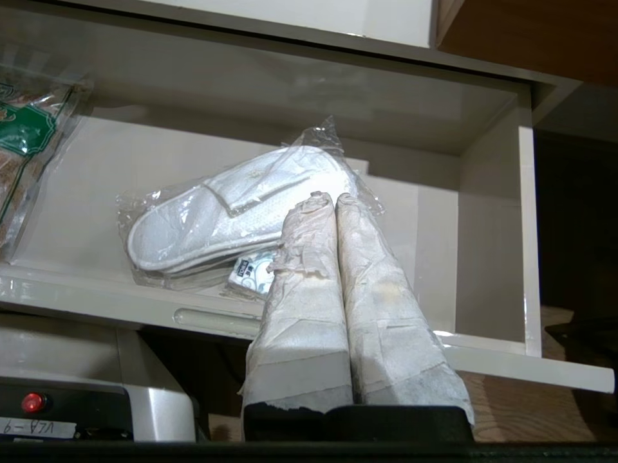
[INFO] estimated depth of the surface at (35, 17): 415 millimetres.
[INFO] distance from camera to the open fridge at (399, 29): Not in view.
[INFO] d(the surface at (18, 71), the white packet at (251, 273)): 376 millimetres.
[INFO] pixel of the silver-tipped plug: Silver-tipped plug not visible.
